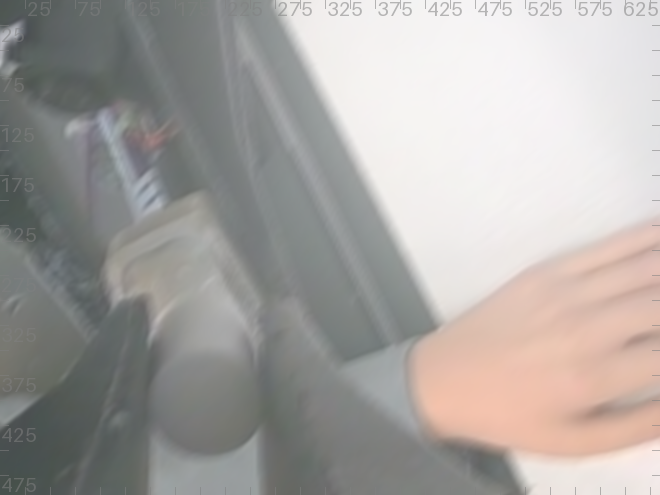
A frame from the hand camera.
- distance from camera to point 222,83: 15 cm.
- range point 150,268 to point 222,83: 3 cm.
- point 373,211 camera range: 55 cm.
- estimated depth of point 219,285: 15 cm.
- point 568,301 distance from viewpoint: 45 cm.
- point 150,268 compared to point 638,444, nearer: Point 150,268.
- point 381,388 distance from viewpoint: 49 cm.
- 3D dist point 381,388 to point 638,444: 12 cm.
